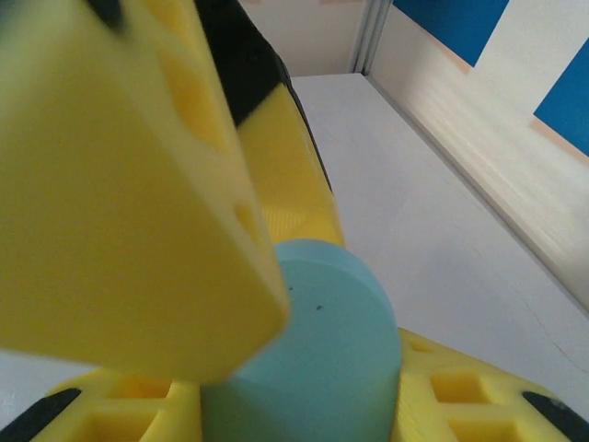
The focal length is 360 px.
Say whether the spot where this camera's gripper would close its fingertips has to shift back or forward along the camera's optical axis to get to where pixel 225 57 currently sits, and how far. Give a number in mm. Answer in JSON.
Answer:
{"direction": "forward", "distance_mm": 17}

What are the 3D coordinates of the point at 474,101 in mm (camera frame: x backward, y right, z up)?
(-558, 285, 184)

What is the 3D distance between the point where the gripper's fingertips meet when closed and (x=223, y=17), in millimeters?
99

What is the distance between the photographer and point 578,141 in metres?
0.43

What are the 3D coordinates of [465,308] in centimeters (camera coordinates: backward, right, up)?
(-41.5, 20.1, -10.2)

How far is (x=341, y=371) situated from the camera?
6.6cm

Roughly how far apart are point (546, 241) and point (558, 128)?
0.15 metres

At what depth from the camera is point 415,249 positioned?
1.520 ft

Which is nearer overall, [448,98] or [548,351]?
[548,351]

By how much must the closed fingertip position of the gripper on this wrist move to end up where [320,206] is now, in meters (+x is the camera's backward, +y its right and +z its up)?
(-0.017, 0.007, 0.038)

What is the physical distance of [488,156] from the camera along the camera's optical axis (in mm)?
552

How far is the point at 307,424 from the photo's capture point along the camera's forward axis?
66 millimetres

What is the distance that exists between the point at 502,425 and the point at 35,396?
368 millimetres

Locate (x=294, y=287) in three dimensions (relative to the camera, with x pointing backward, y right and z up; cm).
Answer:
(-6.7, 0.1, -1.3)

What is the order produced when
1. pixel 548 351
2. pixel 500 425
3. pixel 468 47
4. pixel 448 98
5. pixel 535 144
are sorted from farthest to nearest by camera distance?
pixel 448 98
pixel 468 47
pixel 535 144
pixel 548 351
pixel 500 425

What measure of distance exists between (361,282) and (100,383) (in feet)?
0.17

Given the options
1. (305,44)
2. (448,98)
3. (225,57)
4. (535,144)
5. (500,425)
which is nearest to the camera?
(500,425)

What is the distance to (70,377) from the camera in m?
0.31

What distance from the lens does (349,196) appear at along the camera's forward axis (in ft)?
1.68

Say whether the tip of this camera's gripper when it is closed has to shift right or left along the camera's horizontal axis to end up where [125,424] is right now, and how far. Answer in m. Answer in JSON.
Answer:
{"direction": "left", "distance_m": 0.028}

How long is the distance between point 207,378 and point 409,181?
0.53 m

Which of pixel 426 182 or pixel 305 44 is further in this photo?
pixel 305 44

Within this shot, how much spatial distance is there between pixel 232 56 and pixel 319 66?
734 mm

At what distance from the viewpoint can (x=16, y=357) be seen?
318 mm

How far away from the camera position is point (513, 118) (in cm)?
50.1

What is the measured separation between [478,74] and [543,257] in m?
0.28

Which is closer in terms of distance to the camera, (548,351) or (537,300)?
(548,351)
